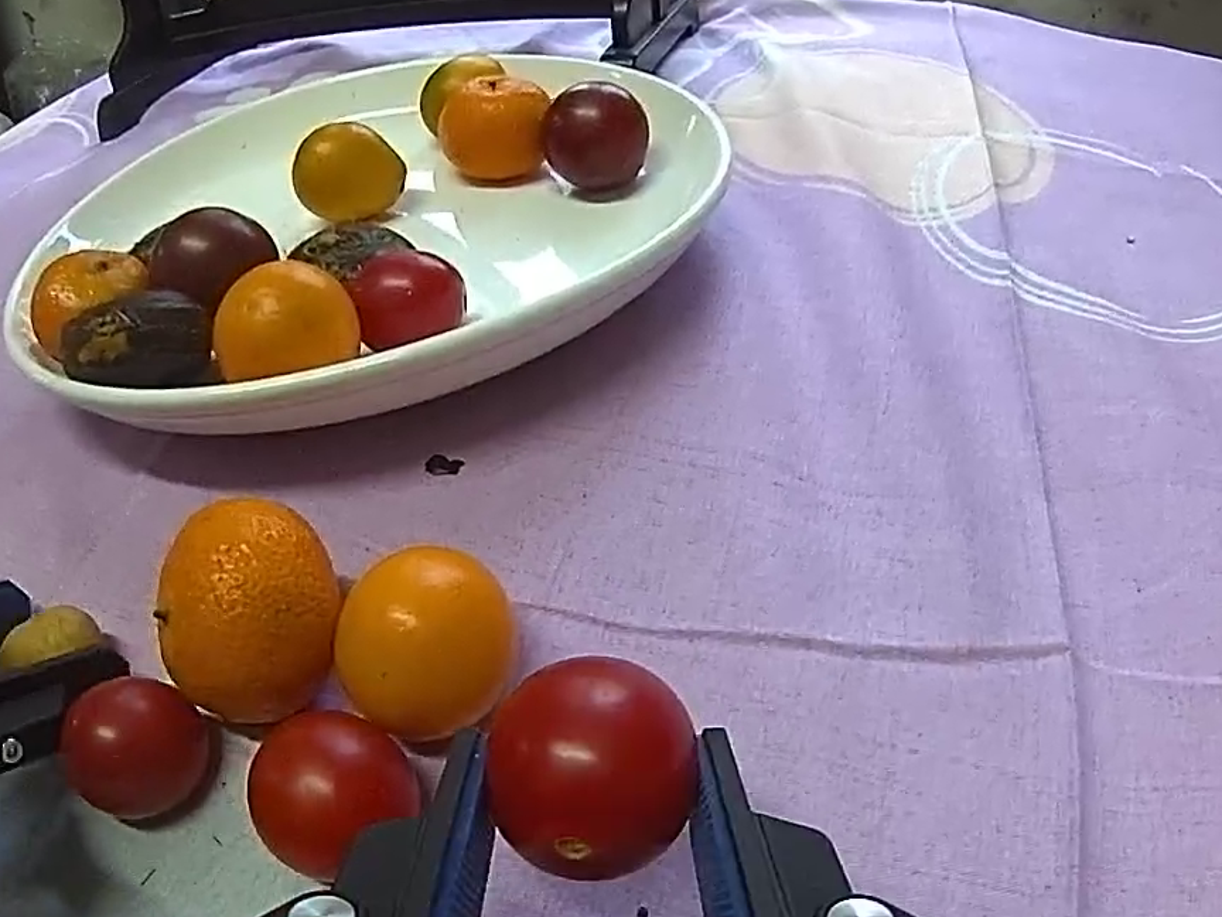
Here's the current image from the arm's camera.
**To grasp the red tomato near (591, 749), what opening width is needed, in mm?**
Something like 27mm.

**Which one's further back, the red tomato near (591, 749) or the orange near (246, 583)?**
It's the orange.

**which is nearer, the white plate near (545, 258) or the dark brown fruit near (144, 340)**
Pretty sure it's the dark brown fruit.

